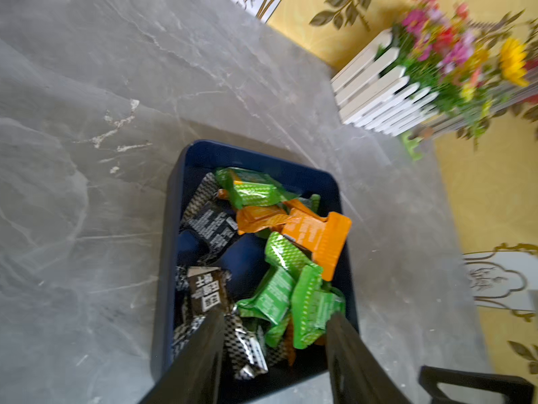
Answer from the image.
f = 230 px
The vertical direction in the picture that takes the dark blue box at (207, 155) to the orange packet at (255, 217) is down.
As seen in the photo, from the gripper the dark blue box at (207, 155) is off to the left.
Compared with the green packet at (253, 188), the jaws are further to the right in the image.
Direction to move the gripper sideways, away from the orange packet at (255, 217): right.
